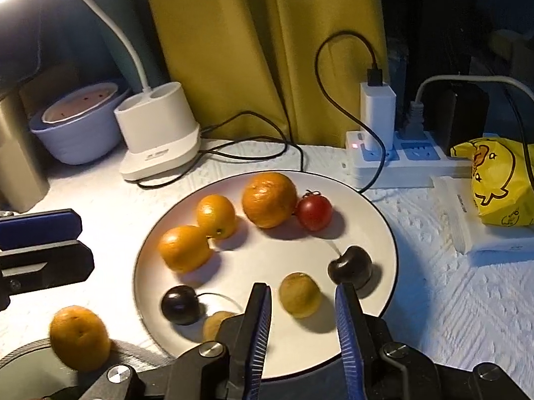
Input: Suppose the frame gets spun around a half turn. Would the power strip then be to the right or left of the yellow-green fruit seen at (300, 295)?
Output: left
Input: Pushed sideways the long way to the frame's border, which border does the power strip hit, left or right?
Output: left
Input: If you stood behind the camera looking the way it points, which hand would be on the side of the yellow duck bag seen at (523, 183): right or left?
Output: right
